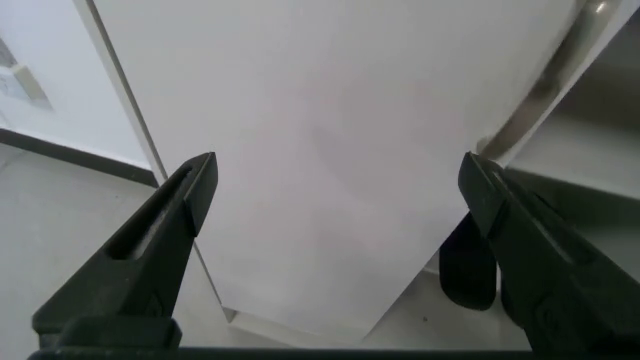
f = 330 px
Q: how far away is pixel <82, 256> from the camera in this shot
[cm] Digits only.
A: 66.5
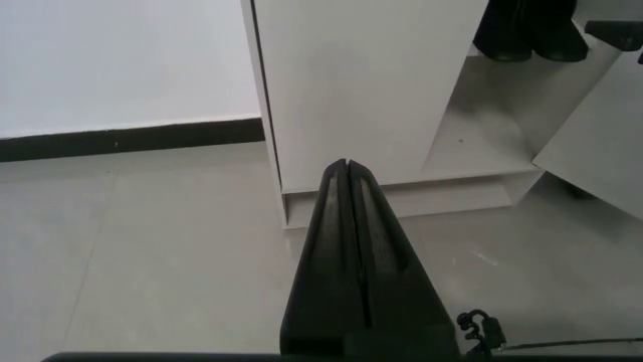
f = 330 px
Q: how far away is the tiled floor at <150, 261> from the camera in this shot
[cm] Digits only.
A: 51.9
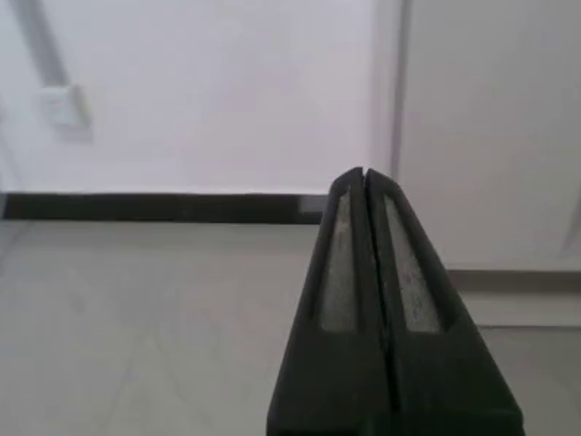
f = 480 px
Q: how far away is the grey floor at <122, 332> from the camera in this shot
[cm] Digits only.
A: 66.9
